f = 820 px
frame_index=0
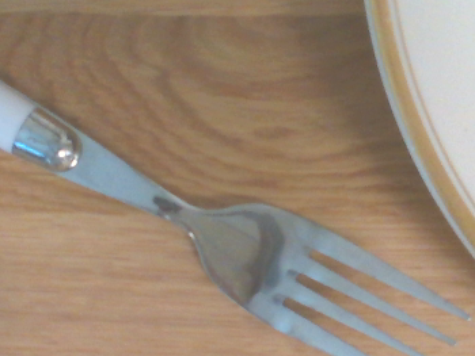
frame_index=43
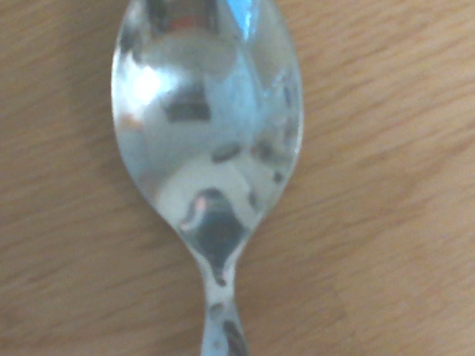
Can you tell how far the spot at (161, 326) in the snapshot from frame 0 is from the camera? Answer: 14.8 centimetres
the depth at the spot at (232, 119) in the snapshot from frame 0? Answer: 15.1 centimetres
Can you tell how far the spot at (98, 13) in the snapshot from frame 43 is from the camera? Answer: 16.3 centimetres
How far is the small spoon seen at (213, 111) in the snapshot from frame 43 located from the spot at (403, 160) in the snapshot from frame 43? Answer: 4.0 centimetres
